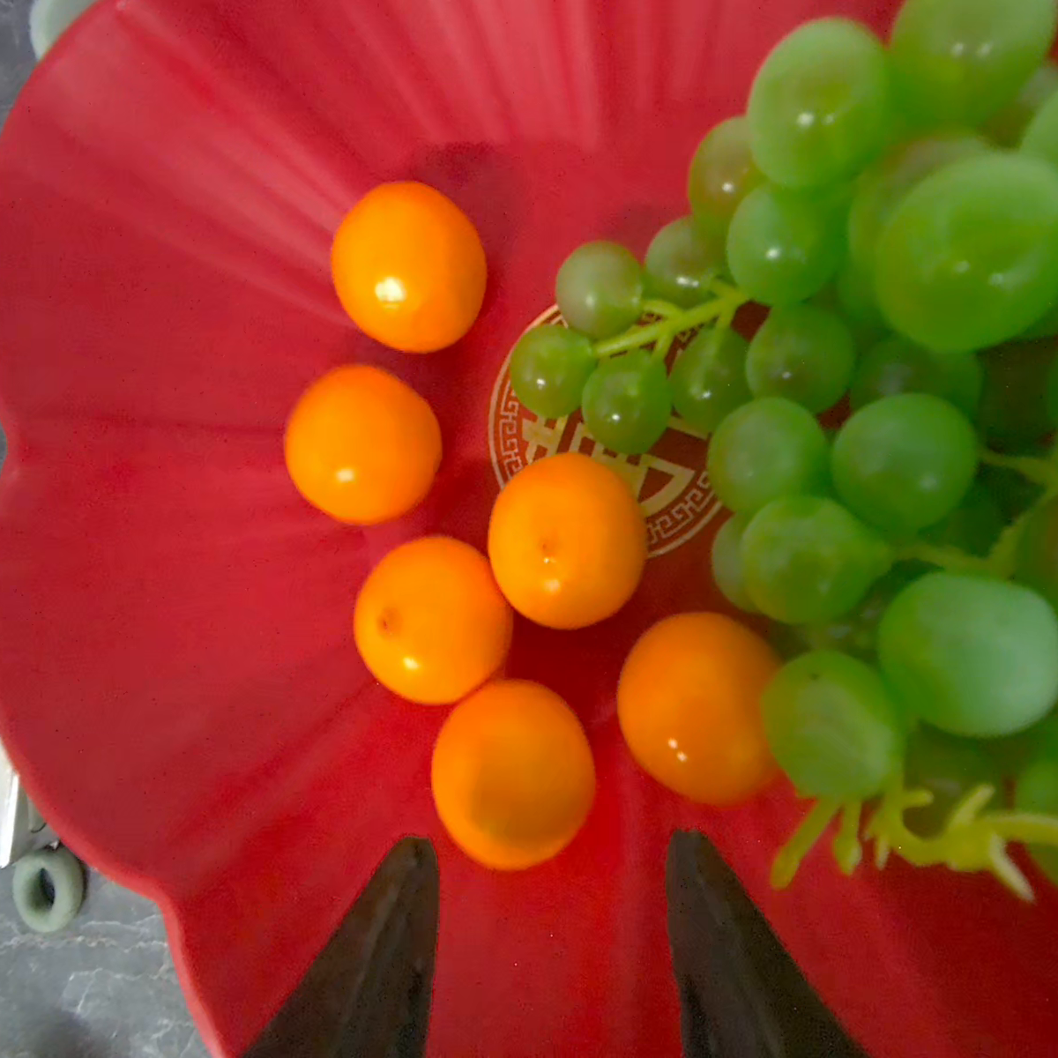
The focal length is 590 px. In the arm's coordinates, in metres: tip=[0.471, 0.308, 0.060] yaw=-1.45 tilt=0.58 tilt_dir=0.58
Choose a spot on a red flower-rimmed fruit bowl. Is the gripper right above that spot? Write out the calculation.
Red flower-rimmed fruit bowl: pixel (133, 367)
Where the gripper would land: (569, 816)
Offset right in the image ≈ -0.096 m
Offset up in the image ≈ 0.085 m
Image right, in the arm's axes = (cos(yaw), sin(yaw)) = (cos(-1.45), sin(-1.45)) = (0.121, -0.993)
Image up, in the arm's axes = (-sin(yaw), cos(yaw)) = (0.993, 0.121)
Move = offset right * image right + offset up * image up = -0.096 * (0.121, -0.993) + 0.085 * (0.993, 0.121) = (0.073, 0.106) m
Goal = tip + move = (0.471, 0.308) + (0.073, 0.106) = (0.544, 0.414) m
Length of the move = sqrt(0.073^2 + 0.106^2) = 0.129 m
Lined up (within 0.02 m)? 0.129 >= 0.02, so no
